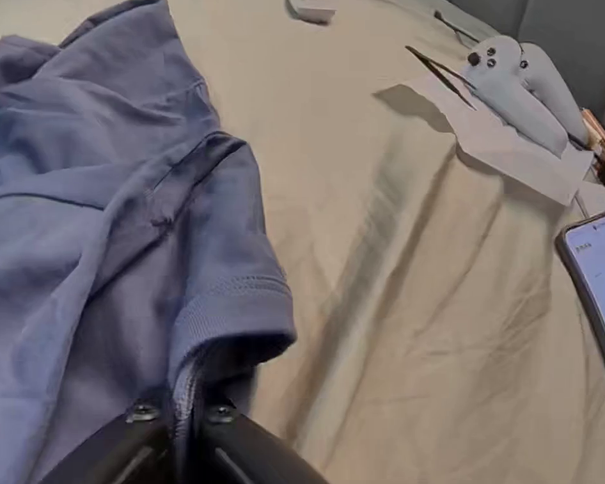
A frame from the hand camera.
Query: Assess if the spot at x=0, y=463 is at a larger distance from the camera than the spot at x=161, y=247.
A: Yes
B: No
Result: B
Query: Assess if the spot at x=57, y=429 is at a larger distance from the camera than the spot at x=398, y=4.
A: No
B: Yes
Result: A
Query: Assess if the spot at x=384, y=193 is at a larger distance from the camera than the spot at x=350, y=424.
A: Yes
B: No
Result: A
Query: What's the depth of the spot at x=11, y=137 in this frame?
A: 0.166 meters
B: 0.076 meters
Result: A
Query: Determine the distance from the spot at x=11, y=137 to the spot at x=0, y=463.
A: 0.098 meters
B: 0.365 meters
C: 0.050 meters
D: 0.189 meters
Result: D
